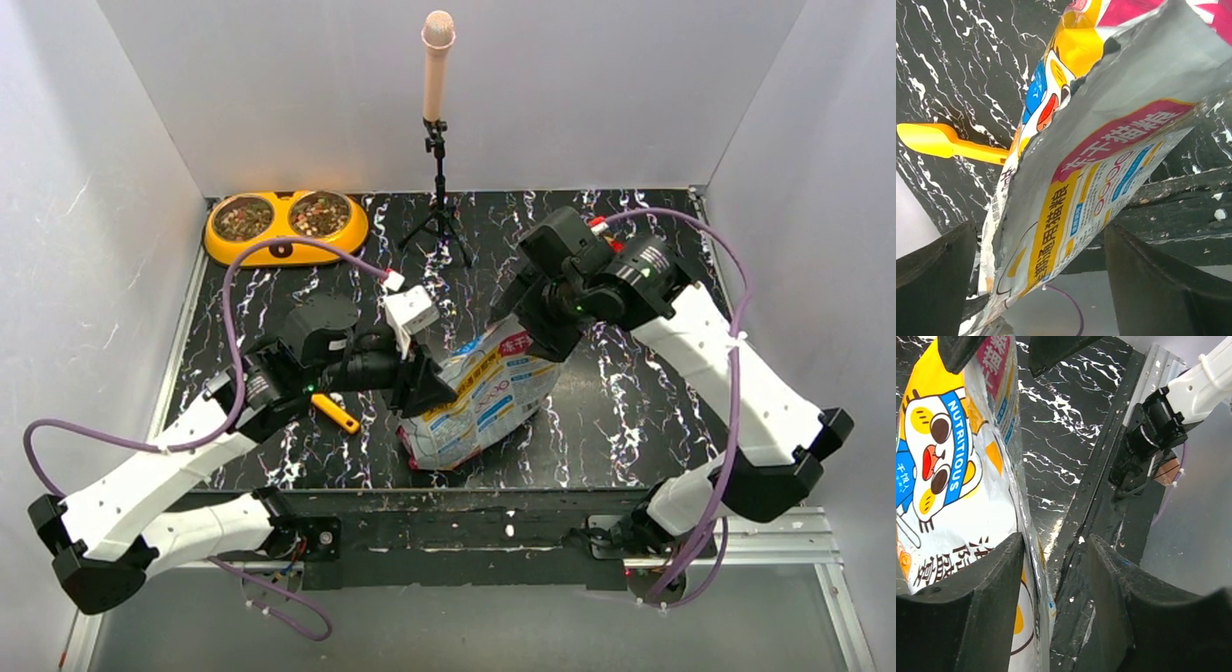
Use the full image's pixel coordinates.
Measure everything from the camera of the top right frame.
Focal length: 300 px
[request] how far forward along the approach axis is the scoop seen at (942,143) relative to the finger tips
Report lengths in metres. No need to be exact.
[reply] approximately 0.32 m
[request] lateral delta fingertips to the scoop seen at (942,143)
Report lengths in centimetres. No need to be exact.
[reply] 17 cm left
